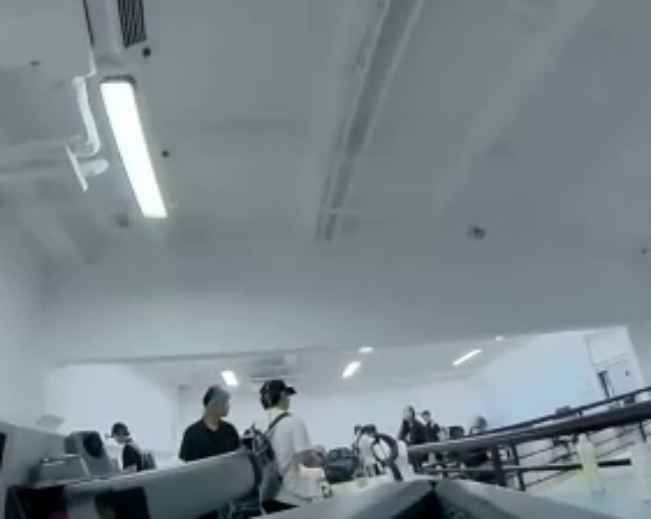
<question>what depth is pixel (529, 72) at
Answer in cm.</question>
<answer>Pixel (529, 72) lies at roughly 240 cm from the camera.</answer>
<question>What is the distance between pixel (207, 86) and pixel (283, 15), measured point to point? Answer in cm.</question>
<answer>The straight-line distance between pixel (207, 86) and pixel (283, 15) is 75 cm.</answer>
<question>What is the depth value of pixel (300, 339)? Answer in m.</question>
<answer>Relative to the camera, pixel (300, 339) sits at a depth of 3.67 m.</answer>
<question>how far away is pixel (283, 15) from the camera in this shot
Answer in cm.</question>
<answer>Pixel (283, 15) sits 211 cm from the camera.</answer>
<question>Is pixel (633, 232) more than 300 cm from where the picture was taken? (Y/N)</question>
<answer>Y.</answer>
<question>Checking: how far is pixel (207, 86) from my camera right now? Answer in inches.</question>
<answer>From the lens, pixel (207, 86) is about 99 in away.</answer>
